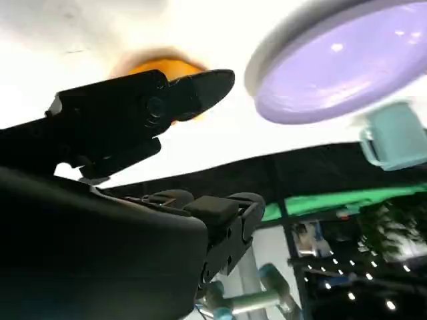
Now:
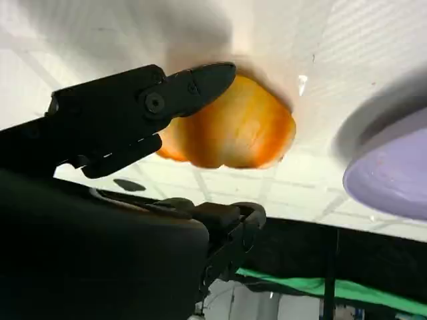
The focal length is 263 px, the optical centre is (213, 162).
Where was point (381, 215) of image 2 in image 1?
[293, 132]
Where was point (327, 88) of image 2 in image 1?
[225, 53]
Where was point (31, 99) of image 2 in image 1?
[0, 122]
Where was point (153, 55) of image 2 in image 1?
[110, 60]
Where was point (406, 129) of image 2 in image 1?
[273, 65]
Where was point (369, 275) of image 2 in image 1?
[306, 186]
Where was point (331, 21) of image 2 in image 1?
[215, 17]
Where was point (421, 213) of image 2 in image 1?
[309, 117]
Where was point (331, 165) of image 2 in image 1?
[247, 103]
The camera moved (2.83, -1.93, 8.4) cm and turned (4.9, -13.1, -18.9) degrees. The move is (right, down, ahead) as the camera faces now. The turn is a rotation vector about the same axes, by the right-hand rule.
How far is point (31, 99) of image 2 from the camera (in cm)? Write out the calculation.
In image 1: (0, 122)
Lens distortion: small
With the camera's turn undone = (0, 122) rotated by (-4.9, 13.1, 18.9) degrees = (103, 100)
Disparity in x = 103 - 31 = 72 px
Pixels from centre = 103 - 213 = -110 px
Depth = (focal length × move right - pixels from centre × move ahead) / disparity = (263 × 2.83 - (-110) × 8.4) / 72 = (744.29 - (-924)) / 72 = 1668.29 / 72 = 23.2 cm
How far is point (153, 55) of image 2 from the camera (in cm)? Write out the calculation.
In image 1: (110, 60)
Lens distortion: small
With the camera's turn undone = (110, 60) rotated by (-4.9, 13.1, 18.9) degrees = (207, 73)
Disparity in x = 207 - 153 = 54 px
Pixels from centre = 207 - 213 = -6 px
Depth = (focal length × move right - pixels from centre × move ahead) / disparity = (263 × 2.83 - (-6) × 8.4) / 54 = (744.29 - (-50.4)) / 54 = 794.69 / 54 = 14.7 cm
